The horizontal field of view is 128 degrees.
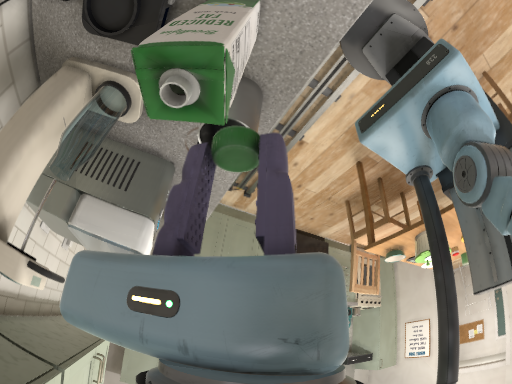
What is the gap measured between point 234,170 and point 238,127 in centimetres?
2.5

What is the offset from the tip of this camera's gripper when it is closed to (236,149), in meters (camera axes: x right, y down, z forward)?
(-0.012, 0.003, -0.008)

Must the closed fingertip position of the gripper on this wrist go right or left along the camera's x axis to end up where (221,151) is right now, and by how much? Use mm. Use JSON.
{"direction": "left", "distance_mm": 20}

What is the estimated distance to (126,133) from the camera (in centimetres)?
49.8

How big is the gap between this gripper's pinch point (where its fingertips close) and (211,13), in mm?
160

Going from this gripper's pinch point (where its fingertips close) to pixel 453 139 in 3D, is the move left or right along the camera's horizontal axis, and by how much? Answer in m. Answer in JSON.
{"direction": "right", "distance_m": 0.372}

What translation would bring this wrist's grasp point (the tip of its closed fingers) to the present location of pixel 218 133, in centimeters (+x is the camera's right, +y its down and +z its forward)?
(-2.2, -0.6, -0.5)

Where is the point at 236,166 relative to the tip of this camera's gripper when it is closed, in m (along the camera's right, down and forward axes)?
(-0.013, 0.010, 0.005)

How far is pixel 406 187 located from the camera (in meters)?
1.906

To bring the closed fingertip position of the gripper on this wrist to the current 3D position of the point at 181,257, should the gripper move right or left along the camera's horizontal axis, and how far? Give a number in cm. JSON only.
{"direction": "left", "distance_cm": 2.6}

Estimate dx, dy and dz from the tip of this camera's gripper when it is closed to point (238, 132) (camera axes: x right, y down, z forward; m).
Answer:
(-0.011, -0.005, -0.009)

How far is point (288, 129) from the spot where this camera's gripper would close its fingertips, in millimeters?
1499

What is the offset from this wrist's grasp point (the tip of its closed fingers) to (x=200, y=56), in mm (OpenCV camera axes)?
(-38, -63, 9)

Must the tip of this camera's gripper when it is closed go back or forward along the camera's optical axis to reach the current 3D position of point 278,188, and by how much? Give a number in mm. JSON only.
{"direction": "back", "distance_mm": 30}

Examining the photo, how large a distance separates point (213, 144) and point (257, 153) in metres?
0.023

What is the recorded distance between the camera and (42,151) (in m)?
0.271

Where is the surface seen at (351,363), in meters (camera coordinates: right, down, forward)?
(1.263, 2.267, 2.261)

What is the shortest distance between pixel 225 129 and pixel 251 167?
0.082 ft

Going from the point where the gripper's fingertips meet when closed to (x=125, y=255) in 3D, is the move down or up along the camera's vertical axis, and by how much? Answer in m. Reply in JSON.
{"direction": "down", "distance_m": 0.046}

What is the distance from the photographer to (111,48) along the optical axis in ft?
1.011
